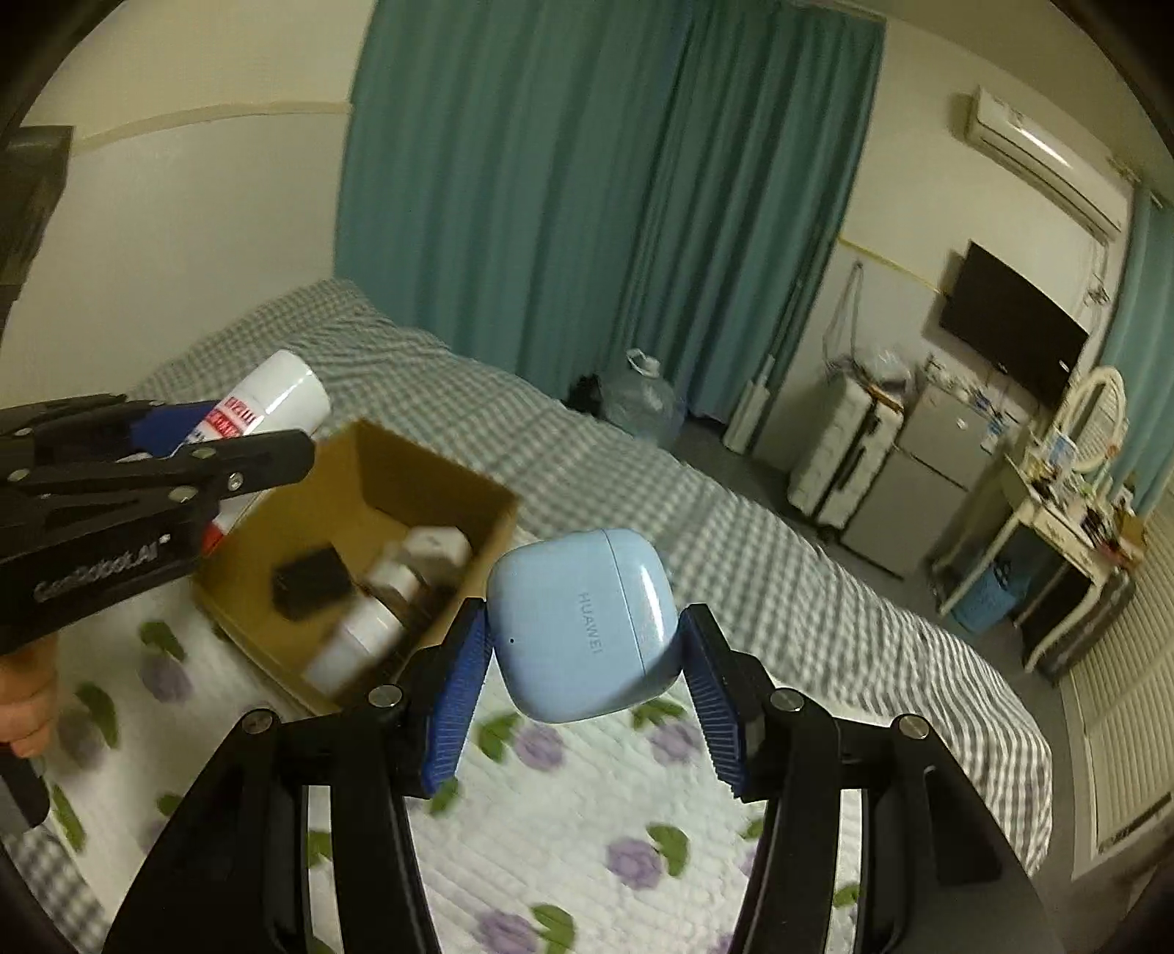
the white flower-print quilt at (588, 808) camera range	28 centimetres.
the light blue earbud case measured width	4 centimetres.
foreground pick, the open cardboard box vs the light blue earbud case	The light blue earbud case.
